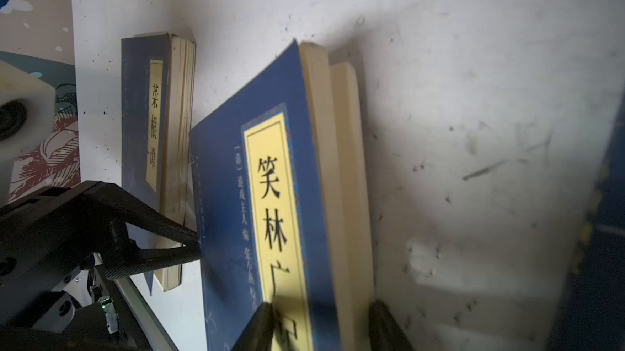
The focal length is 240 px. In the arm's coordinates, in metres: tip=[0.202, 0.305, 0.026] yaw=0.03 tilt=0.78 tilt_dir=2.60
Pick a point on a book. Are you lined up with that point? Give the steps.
Book: pixel (279, 175)
Going straight down, the gripper lands at: (319, 313)
Offset right in the picture ≈ -0.007 m
Offset up in the picture ≈ 0.052 m
Picture right, in the arm's axes = (cos(yaw), sin(yaw)) = (cos(0.03), sin(0.03)) = (1.000, 0.030)
Picture up, in the arm's axes = (-sin(yaw), cos(yaw)) = (-0.030, 1.000)
Move = offset right × picture right + offset up × picture up = -0.007 × (1.000, 0.030) + 0.052 × (-0.030, 1.000) = (-0.009, 0.052) m
Target = tip + move = (0.202, 0.305) + (-0.009, 0.052) = (0.193, 0.357) m
Distance to move = √((-0.009)² + 0.052²) = 0.053 m
Lined up (within 0.02 m)? 0.053 ≥ 0.02, so no
